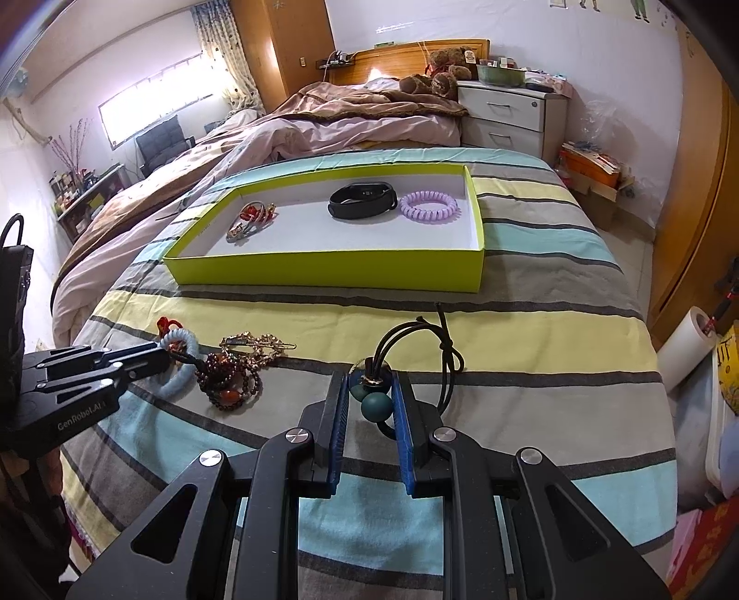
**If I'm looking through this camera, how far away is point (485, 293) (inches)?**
6.8 inches

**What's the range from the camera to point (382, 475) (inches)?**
4.4 inches

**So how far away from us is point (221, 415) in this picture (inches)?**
5.7 inches

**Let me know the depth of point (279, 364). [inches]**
6.4 inches

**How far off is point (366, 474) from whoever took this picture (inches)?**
4.5 inches

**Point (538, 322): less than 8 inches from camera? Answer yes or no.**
yes

